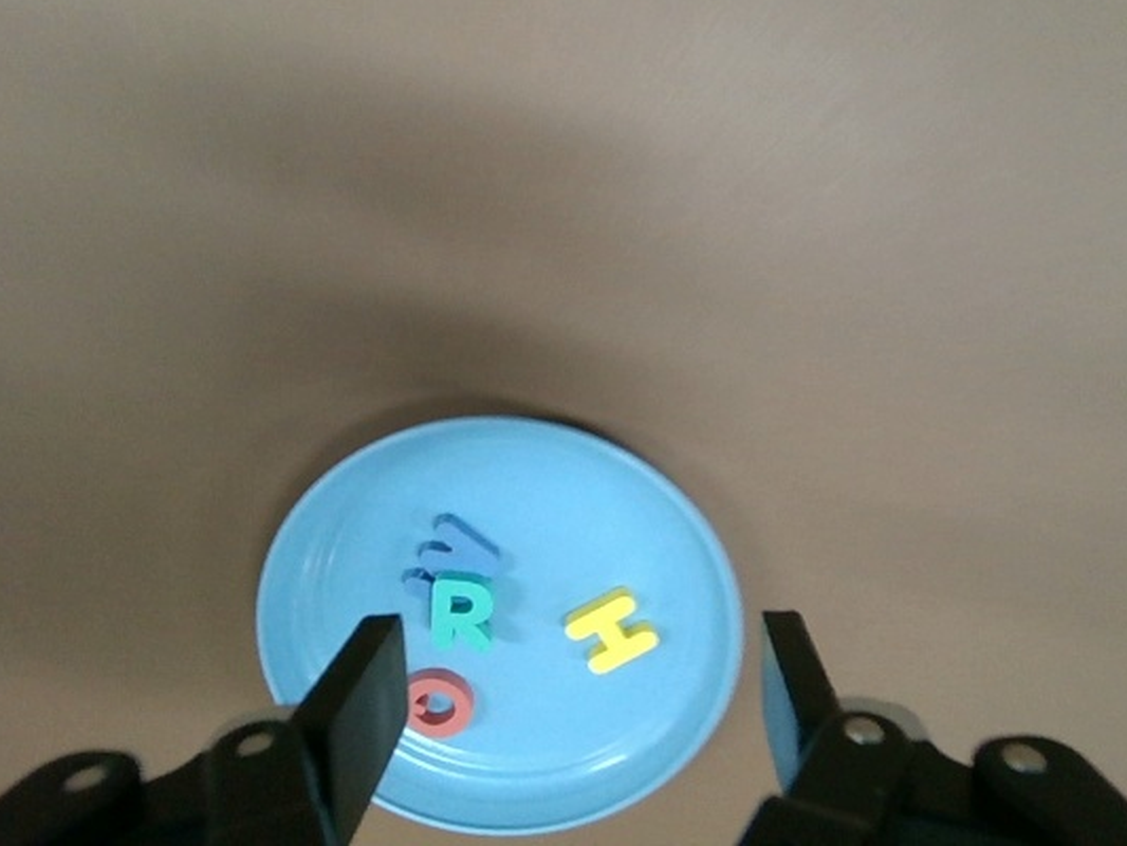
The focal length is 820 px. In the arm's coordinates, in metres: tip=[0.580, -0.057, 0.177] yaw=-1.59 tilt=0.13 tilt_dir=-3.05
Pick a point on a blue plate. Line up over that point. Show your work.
Blue plate: pixel (563, 741)
Where the gripper would land: (600, 384)
Offset right in the picture ≈ -0.020 m
Offset up in the picture ≈ -0.167 m
Picture right, in the arm's axes = (cos(yaw), sin(yaw)) = (cos(-1.59), sin(-1.59)) = (-0.019, -1.000)
Picture up, in the arm's axes = (-sin(yaw), cos(yaw)) = (1.000, -0.019)
Move = offset right × picture right + offset up × picture up = -0.020 × (-0.019, -1.000) + (-0.167) × (1.000, -0.019) = (-0.167, 0.023) m
New position = tip + move = (0.580, -0.057) + (-0.167, 0.023) = (0.413, -0.034) m
Length of the move = √((-0.167)² + 0.023²) = 0.169 m
Lined up to begin with (within 0.02 m)? 0.169 ≥ 0.02, so no
